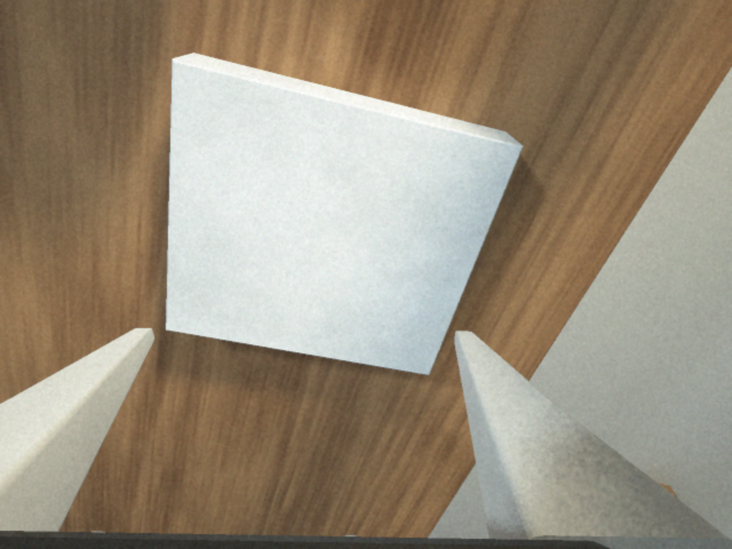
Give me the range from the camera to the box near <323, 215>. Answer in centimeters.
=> 20.5 centimeters.
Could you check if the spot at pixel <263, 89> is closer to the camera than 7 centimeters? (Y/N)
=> N.
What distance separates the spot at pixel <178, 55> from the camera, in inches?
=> Its depth is about 7.7 inches.
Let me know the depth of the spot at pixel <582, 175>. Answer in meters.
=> I'd estimate 0.227 meters.
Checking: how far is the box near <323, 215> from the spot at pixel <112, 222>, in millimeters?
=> Somewhere around 116 millimeters.
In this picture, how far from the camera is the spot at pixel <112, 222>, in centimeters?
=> It's 23.5 centimeters away.
